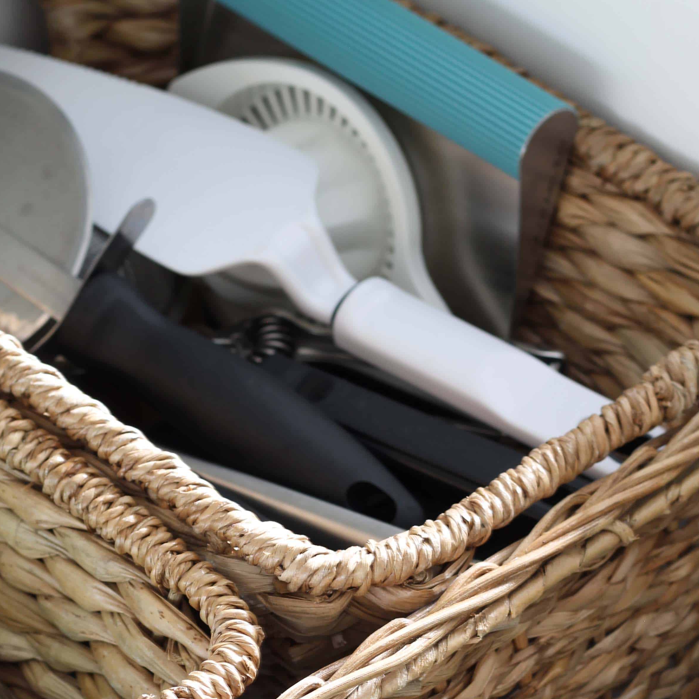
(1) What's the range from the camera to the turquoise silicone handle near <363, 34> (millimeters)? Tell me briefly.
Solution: Roughly 746 mm from the viewpoint.
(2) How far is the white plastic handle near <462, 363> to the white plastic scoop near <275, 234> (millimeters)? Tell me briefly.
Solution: They're about 75 mm apart.
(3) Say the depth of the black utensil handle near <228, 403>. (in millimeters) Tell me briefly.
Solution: I'd estimate 677 mm.
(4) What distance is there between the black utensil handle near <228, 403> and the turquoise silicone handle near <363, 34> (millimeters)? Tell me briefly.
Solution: Roughly 149 mm in a straight line.
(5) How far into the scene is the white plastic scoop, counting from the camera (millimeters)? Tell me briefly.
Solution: Roughly 723 mm.
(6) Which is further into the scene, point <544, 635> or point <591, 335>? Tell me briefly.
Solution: Point <591, 335>, by depth.
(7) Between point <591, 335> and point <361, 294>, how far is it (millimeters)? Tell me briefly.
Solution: Roughly 91 mm.
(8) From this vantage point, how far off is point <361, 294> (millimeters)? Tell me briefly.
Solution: Maybe 719 mm.
